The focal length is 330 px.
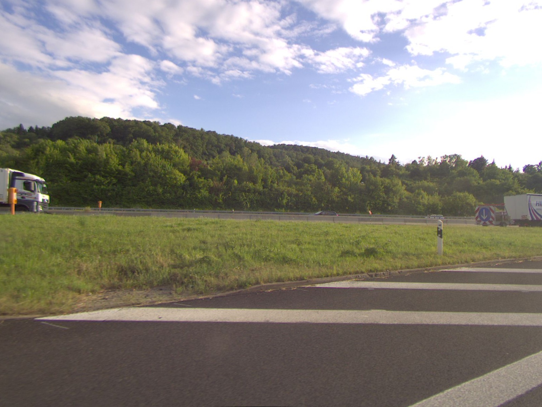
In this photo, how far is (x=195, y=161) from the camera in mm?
72479

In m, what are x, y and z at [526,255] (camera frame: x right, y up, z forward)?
(8.17, -1.61, 10.96)

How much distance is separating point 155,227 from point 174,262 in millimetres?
4190

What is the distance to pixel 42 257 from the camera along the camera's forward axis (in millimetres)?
6554

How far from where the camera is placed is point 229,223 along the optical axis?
45.2 feet

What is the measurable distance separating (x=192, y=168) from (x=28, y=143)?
31.9 metres

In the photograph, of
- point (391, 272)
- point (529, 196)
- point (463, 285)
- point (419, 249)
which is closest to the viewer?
point (463, 285)

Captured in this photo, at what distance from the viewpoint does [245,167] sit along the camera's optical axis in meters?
75.6

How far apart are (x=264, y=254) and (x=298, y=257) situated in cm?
80

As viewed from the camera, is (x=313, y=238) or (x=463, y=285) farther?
(x=313, y=238)

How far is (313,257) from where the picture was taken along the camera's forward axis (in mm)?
7775

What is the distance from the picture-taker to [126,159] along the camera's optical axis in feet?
219

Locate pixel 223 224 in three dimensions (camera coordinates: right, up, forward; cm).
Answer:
(-190, -80, 1319)

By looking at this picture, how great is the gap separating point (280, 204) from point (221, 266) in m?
66.8

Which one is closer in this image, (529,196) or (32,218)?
(32,218)

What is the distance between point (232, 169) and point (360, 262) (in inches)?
2698

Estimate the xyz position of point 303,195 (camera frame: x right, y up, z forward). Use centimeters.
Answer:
(735, 175, 7588)

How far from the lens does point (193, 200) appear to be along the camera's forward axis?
219 ft

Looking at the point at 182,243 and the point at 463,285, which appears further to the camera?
the point at 182,243

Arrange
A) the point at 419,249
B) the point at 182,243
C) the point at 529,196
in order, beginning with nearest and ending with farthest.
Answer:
the point at 182,243 < the point at 419,249 < the point at 529,196

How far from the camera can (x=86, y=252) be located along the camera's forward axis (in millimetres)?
7307

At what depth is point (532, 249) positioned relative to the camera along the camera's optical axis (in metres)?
11.6

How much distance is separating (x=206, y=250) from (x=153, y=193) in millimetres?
59735
